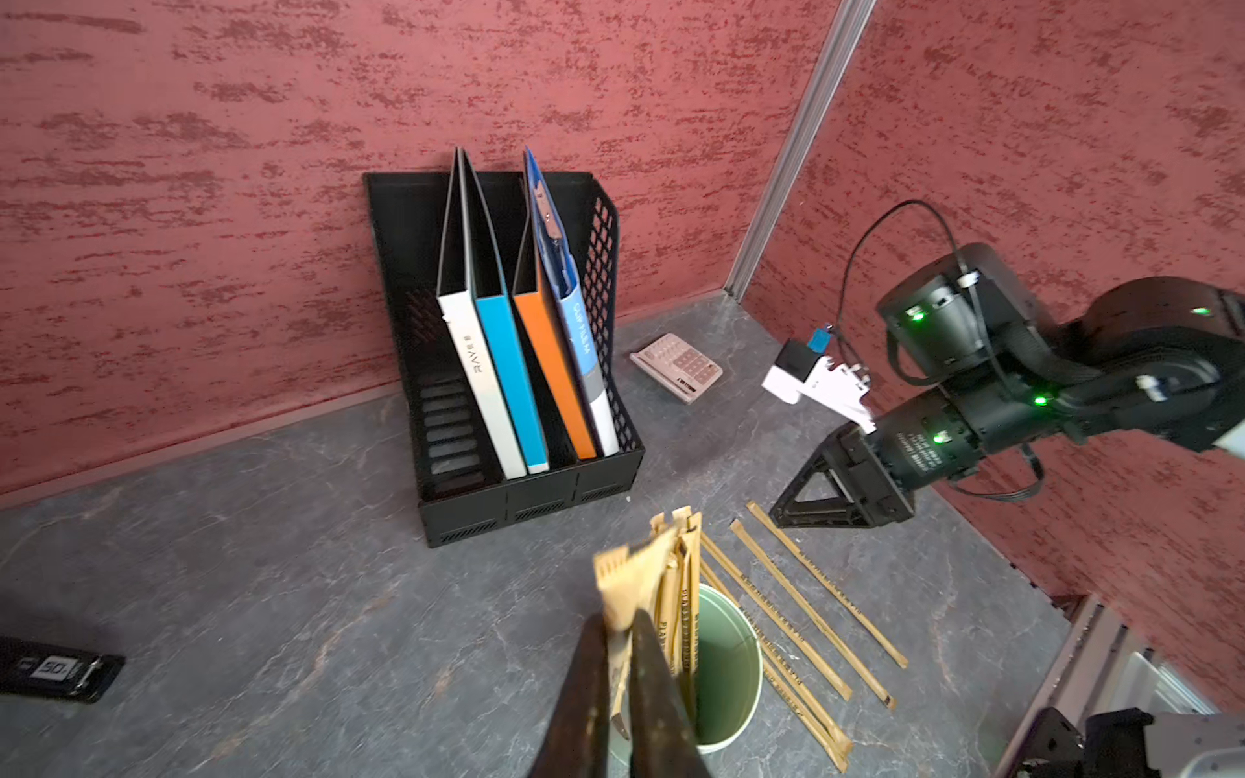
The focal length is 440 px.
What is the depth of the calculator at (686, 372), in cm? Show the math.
Real size ≈ 11.8 cm
Endpoints: (650, 344), (707, 388)
Size in pixels = sqrt((707 - 650)^2 + (388 - 344)^2) = 72 px
Depth = focal length * real size / size in pixels = 440 * 11.8 / 72 = 72.1 cm
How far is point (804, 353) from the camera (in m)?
0.36
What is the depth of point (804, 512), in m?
0.37
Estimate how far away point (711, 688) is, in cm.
38.8
